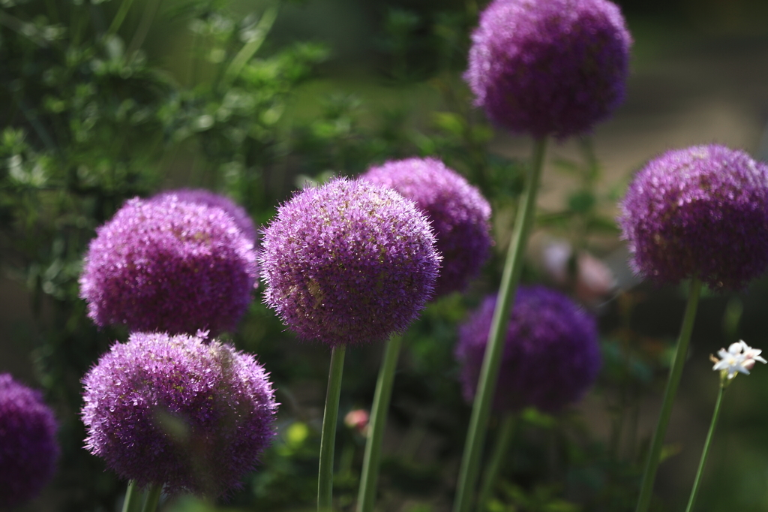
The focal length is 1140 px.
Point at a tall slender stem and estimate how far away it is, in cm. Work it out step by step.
Pixel: (496, 459)
Edge pixels: (479, 510), (511, 413)
Span in pixels = sqrt((511 - 479)**2 + (510 - 413)**2) = 102 px
Actual span ~ 9.3 cm
Depth = focal length * actual span / span in pixels = 1140 * 9.3 / 102 = 103.9 cm
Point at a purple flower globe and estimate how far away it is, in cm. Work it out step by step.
Pixel: (179, 413)
Edge pixels: (84, 396), (273, 428)
Span in pixels = sqrt((273 - 84)**2 + (428 - 396)**2) = 192 px
Actual span ~ 11.3 cm
Depth = focal length * actual span / span in pixels = 1140 * 11.3 / 192 = 67.1 cm
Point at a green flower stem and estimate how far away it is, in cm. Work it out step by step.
Pixel: (706, 449)
Edge pixels: (688, 510), (724, 383)
Span in pixels = sqrt((724 - 688)**2 + (510 - 383)**2) = 132 px
Actual span ~ 8.2 cm
Depth = focal length * actual span / span in pixels = 1140 * 8.2 / 132 = 70.8 cm
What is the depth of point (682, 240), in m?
0.77
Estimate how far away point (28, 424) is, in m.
0.80
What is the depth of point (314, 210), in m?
0.68
